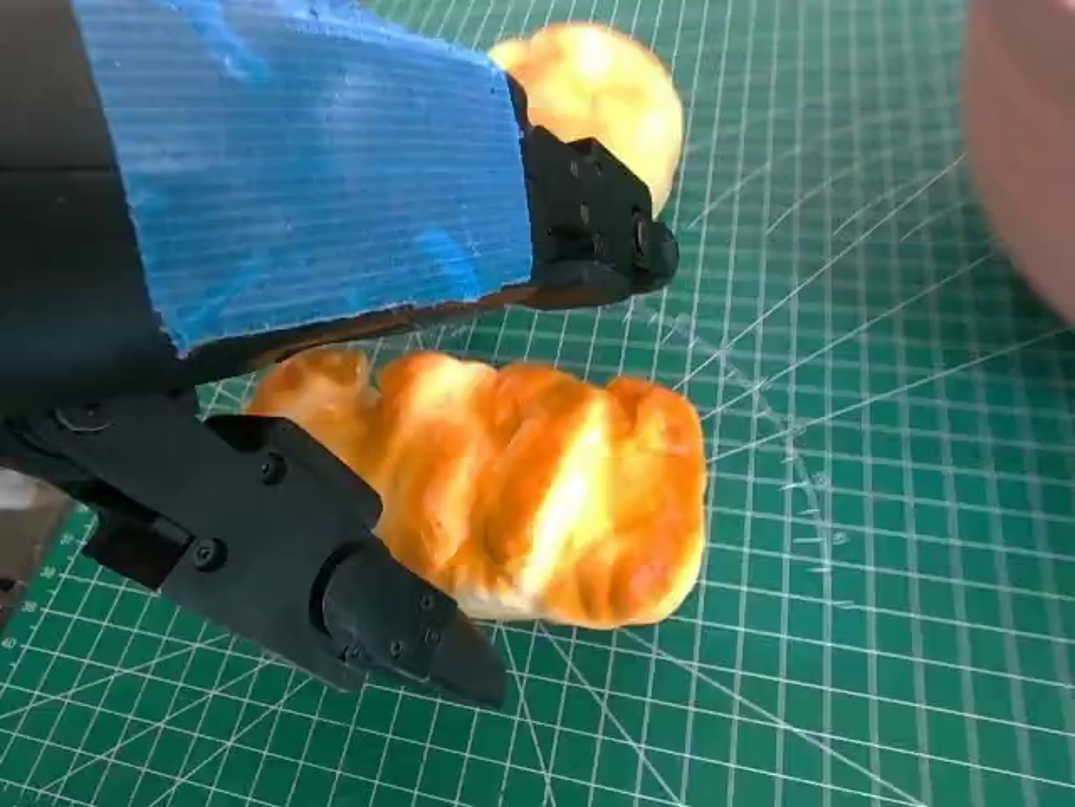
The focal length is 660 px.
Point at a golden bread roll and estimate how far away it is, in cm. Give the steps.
Position in the image: (598, 84)
Edges: (530, 40), (679, 152)
Apparent size = sqrt((679 - 530)^2 + (152 - 40)^2) = 186 px
Real size ≈ 5.6 cm
Distance = focal length * real size / apparent size = 660 * 5.6 / 186 = 19.9 cm
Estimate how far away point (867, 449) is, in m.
0.175
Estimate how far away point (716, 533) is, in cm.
16.9
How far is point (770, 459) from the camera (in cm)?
17.7
